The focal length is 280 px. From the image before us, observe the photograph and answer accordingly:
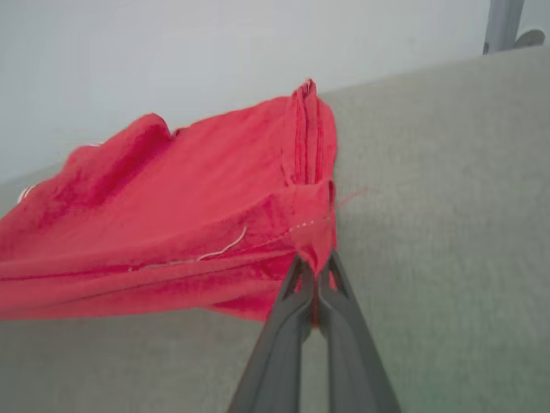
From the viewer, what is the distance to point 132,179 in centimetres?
33.8

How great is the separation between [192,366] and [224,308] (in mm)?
45

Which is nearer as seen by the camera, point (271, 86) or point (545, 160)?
point (545, 160)

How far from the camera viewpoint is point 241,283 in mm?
192

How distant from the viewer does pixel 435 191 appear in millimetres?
207

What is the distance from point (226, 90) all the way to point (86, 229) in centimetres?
31.5

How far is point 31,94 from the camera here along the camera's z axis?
551 millimetres

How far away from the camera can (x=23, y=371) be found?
252 mm

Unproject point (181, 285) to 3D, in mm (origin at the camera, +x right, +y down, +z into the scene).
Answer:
(-67, 58, 216)

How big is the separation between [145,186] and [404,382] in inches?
11.72

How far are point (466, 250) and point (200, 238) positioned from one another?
189mm

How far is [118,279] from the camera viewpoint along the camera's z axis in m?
0.233

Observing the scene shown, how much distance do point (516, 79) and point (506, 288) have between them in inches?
9.07

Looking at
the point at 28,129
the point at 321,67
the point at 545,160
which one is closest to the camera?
the point at 545,160

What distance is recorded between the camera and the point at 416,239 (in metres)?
0.190

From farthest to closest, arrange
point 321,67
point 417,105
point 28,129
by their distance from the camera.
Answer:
point 28,129 > point 321,67 > point 417,105

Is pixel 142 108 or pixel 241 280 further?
pixel 142 108

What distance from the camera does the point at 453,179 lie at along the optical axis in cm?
20.8

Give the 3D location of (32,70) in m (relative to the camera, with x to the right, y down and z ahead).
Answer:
(-0.409, -0.230, 0.508)

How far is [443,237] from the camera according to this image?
183mm

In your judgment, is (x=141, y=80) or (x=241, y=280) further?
(x=141, y=80)

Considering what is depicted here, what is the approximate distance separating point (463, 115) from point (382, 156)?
0.297ft

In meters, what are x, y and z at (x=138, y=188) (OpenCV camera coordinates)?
(-0.148, -0.020, 0.327)
